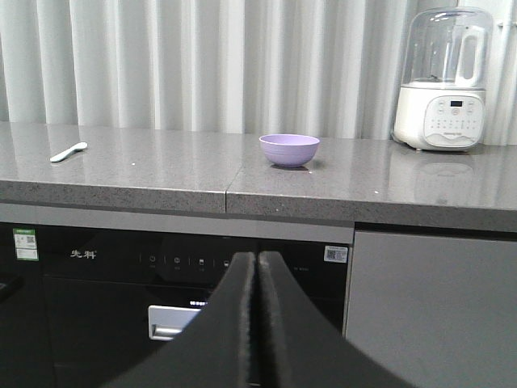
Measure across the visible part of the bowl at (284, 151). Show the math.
True size ≈ 11.4 cm
Endpoints: (262, 151), (316, 151)
Apparent size = 316 − 262 = 54 px
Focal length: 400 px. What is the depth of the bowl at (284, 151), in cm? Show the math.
Depth = focal length × true size ÷ apparent size = 400 × 11.4 ÷ 54 = 84.4 cm
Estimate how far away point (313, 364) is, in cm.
6.5
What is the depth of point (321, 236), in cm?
70.8
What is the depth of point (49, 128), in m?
1.27
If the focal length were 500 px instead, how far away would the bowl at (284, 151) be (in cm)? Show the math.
Depth = focal length × true size ÷ apparent size = 500 × 11.4 ÷ 54 = 105.6 cm
